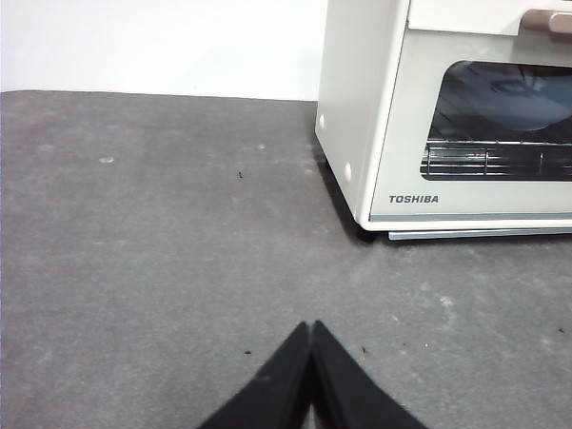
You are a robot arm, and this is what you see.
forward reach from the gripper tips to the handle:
17 centimetres
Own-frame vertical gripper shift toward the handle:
up
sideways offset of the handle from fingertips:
right by 14 centimetres
